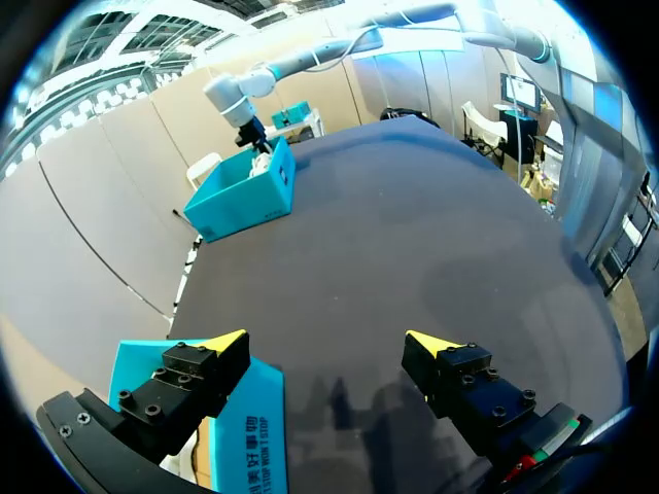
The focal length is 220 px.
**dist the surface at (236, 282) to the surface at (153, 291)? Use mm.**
~1474 mm

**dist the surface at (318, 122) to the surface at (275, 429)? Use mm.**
~2319 mm

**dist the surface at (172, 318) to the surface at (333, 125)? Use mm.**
~2534 mm

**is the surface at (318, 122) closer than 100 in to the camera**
yes

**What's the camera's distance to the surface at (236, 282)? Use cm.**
~46.2 cm

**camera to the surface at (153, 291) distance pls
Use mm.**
~1310 mm

